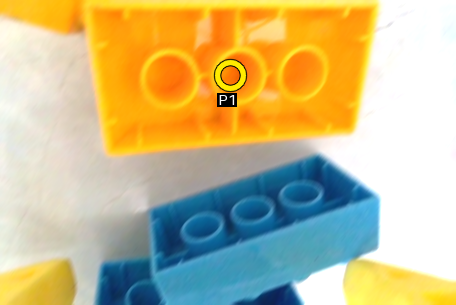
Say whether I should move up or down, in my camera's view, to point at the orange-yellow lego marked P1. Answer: Up
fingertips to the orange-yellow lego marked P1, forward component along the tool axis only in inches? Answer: 0.5 in
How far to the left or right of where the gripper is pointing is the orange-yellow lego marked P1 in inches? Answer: Right 0.2 in
